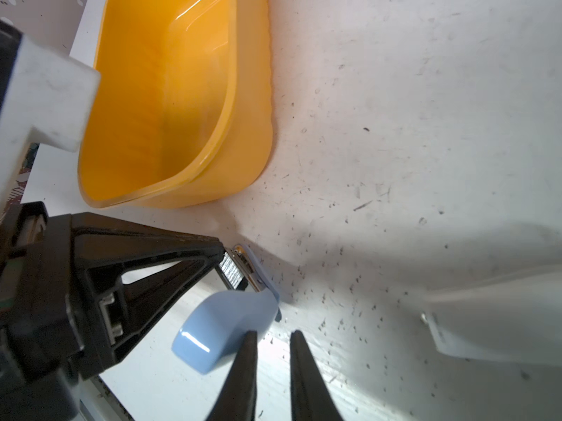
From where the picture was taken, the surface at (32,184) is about 413mm away.
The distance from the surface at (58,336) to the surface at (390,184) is 159mm.
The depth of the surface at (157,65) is 258mm.
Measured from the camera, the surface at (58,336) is 76mm away.
